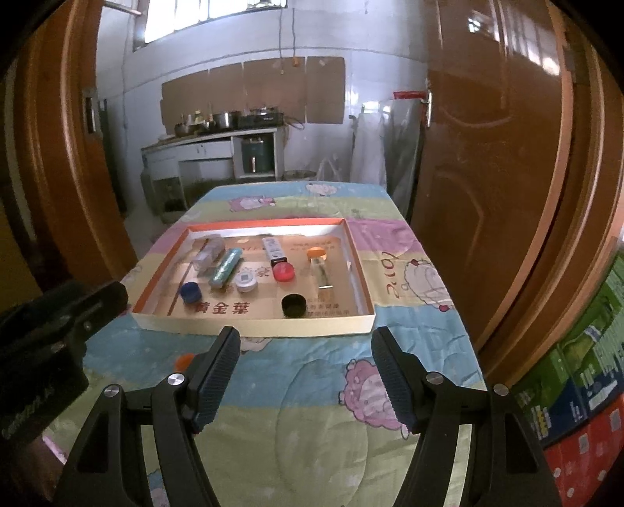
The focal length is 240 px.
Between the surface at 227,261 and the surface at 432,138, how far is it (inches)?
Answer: Measured point to point, the surface at 432,138 and the surface at 227,261 are 40 inches apart.
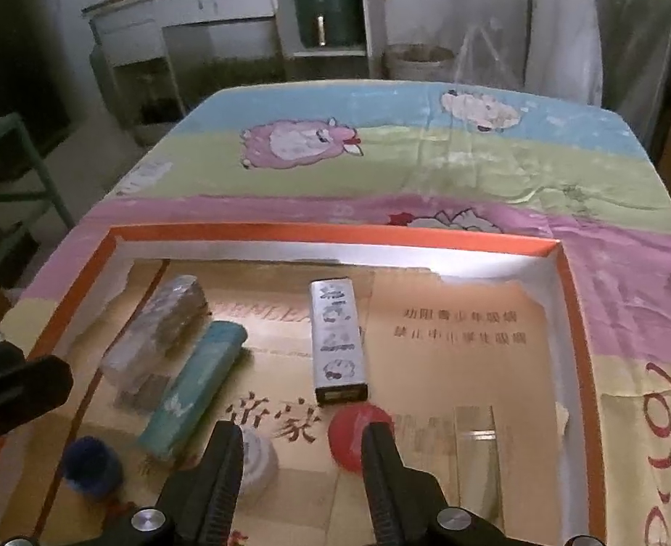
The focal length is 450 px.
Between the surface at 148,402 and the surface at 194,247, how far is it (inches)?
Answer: Measured point to point, the surface at 194,247 and the surface at 148,402 are 5 inches apart.
